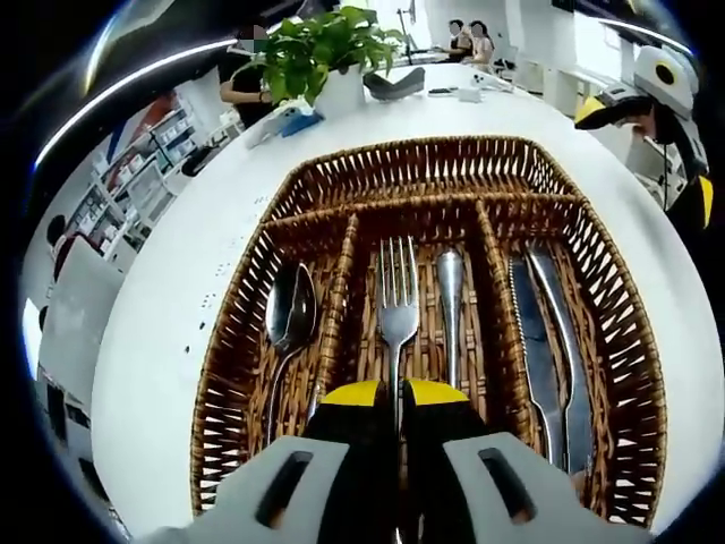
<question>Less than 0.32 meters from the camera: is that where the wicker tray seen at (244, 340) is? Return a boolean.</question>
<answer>true</answer>
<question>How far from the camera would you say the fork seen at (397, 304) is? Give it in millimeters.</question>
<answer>~144 millimeters</answer>
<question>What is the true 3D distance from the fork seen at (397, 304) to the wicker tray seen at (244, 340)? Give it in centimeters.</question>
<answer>~10.8 centimeters</answer>
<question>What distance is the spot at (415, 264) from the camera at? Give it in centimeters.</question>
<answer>~15.7 centimeters</answer>
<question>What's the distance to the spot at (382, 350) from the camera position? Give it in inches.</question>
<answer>~5.5 inches</answer>
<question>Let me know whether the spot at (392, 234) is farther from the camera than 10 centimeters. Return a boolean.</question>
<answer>true</answer>
